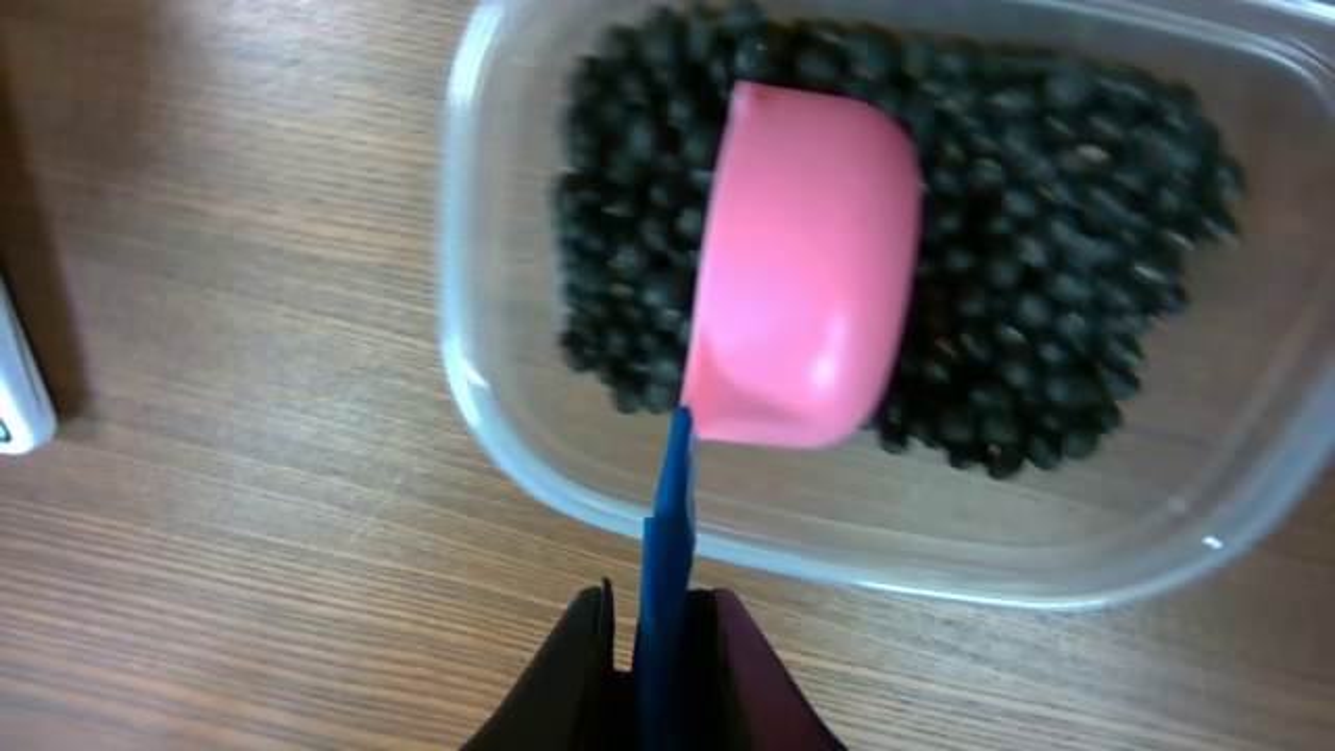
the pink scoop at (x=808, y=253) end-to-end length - 3 inches
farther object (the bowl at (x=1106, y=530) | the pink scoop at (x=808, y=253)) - the bowl
